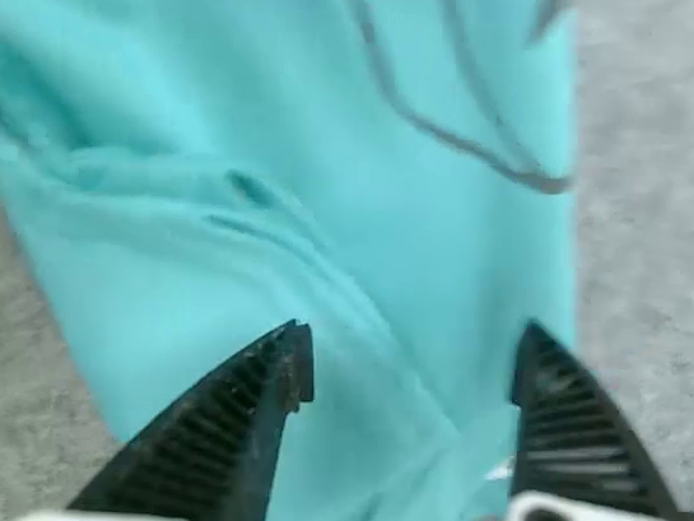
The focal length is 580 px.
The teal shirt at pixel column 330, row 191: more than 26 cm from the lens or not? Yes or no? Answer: No.
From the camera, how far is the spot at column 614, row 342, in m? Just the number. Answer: 0.194
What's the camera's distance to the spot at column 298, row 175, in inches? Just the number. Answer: 5.8
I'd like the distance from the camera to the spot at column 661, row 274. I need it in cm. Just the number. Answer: 18.6
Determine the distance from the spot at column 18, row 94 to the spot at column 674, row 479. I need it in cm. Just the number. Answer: 25.4
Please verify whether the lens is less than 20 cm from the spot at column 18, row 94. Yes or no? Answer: Yes.
